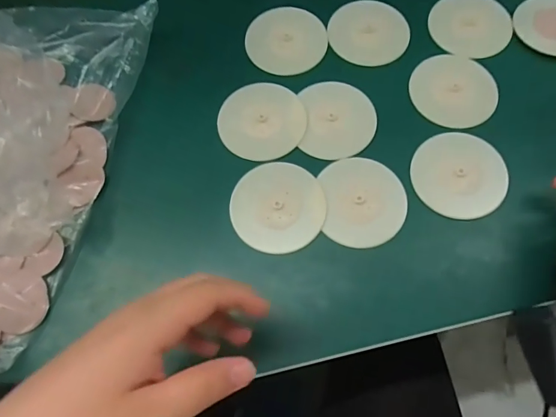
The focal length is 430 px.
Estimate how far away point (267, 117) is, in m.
0.42
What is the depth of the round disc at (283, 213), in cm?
38.7
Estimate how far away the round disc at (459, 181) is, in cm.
39.7
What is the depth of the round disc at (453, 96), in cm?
43.2
